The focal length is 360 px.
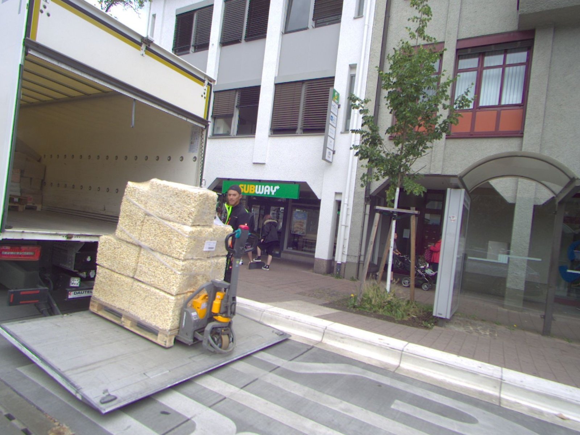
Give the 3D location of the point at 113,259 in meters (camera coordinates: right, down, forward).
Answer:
(-1.90, 0.44, 3.81)

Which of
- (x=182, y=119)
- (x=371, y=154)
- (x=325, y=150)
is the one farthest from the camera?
(x=325, y=150)

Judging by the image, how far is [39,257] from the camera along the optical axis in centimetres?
383

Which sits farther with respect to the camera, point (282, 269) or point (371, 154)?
point (282, 269)

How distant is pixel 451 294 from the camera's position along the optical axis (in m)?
5.67

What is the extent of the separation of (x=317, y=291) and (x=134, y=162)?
4442 millimetres

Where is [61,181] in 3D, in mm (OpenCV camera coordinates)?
(-4943, -743, 7687)

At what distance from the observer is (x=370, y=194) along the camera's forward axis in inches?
402

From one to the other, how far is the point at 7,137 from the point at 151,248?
5.41 feet

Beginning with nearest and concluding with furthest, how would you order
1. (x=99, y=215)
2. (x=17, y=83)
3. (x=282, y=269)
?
(x=17, y=83) < (x=99, y=215) < (x=282, y=269)

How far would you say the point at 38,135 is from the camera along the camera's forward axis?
8.35 m

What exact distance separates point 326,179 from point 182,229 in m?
7.76

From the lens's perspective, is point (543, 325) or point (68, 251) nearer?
point (68, 251)

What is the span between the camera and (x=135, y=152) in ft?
21.1

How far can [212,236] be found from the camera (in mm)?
3805

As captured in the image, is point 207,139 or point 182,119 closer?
point 182,119

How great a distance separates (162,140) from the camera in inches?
240

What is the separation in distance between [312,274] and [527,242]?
5.39 m

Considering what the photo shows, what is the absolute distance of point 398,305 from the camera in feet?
21.4

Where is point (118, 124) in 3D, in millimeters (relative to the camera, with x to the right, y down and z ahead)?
(-3255, -1686, 6793)

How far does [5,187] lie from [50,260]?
1.37 m

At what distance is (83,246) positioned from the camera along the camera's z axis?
4.22 meters

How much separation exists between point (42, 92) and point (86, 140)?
4.56ft
